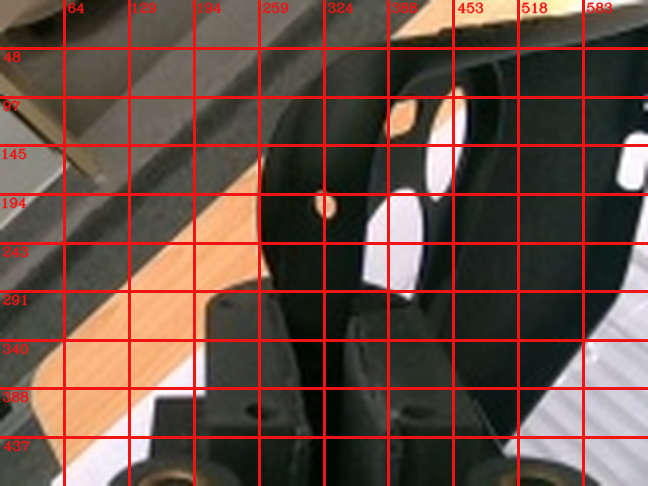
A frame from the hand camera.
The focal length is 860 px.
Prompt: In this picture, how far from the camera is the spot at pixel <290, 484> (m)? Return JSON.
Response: {"estimate_m": 0.08}

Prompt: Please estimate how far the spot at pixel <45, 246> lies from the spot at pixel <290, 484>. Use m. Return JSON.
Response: {"estimate_m": 1.55}

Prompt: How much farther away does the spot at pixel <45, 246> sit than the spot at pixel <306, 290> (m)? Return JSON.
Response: {"estimate_m": 1.44}

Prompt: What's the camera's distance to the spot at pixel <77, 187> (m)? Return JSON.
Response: {"estimate_m": 1.55}

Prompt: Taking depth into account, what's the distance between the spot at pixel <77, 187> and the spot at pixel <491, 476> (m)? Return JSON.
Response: {"estimate_m": 1.56}

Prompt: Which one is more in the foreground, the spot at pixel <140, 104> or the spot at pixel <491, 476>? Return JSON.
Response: {"estimate": "spot at pixel <491, 476>"}

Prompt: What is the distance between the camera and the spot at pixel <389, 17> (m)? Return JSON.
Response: {"estimate_m": 1.47}

